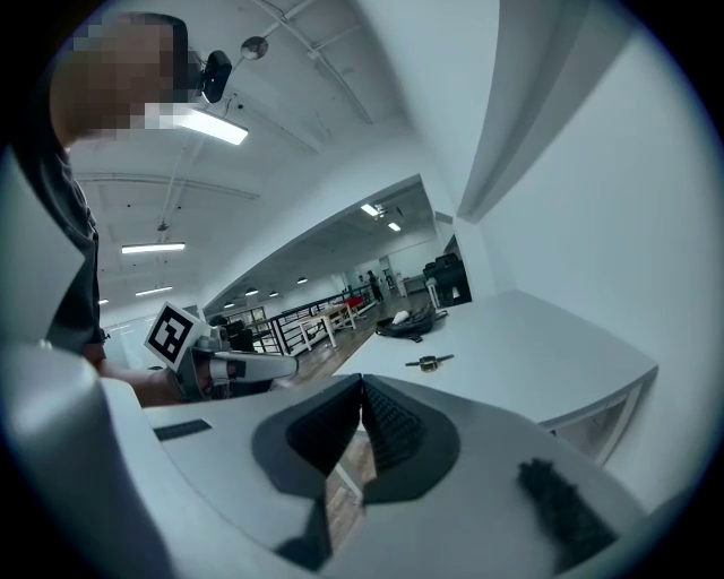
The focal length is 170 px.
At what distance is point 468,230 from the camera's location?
1.53 m

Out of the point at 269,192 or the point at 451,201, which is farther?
the point at 269,192

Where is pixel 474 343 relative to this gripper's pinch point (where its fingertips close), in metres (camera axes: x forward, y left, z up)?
(0.455, -0.423, -0.155)

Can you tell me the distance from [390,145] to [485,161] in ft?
5.62

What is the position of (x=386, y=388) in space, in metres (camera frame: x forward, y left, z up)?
(0.095, -0.014, -0.061)

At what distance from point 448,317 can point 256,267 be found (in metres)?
3.67

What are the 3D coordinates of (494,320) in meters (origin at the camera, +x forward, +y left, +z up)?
(0.666, -0.601, -0.150)

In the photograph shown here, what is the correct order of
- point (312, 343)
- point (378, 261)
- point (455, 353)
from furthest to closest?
point (378, 261) > point (312, 343) > point (455, 353)

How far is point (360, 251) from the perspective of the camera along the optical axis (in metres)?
4.94

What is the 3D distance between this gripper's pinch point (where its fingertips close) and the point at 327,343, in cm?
418.2

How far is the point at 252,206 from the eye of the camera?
293.7 centimetres

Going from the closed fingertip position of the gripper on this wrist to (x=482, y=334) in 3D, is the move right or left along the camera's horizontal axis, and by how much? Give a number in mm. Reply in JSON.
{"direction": "right", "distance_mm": 488}

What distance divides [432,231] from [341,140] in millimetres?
3704

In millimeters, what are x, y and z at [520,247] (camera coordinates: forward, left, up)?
(736, -870, 227)

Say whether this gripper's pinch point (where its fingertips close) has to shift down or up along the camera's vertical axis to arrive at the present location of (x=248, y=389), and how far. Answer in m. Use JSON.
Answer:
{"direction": "down", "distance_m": 0.067}

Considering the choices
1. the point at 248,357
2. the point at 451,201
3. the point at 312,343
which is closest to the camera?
the point at 248,357

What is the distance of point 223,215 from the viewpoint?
298.3 centimetres

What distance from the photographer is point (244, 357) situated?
16.6cm

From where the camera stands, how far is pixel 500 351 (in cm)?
44.5

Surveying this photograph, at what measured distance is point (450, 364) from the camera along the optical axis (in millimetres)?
501

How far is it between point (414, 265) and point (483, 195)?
4208mm

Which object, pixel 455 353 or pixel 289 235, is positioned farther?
pixel 289 235

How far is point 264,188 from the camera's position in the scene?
272.8 cm

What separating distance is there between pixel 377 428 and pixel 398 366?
590 millimetres

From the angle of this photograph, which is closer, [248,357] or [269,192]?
[248,357]

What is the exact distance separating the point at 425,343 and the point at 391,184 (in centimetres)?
190.7

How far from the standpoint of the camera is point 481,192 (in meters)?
1.01
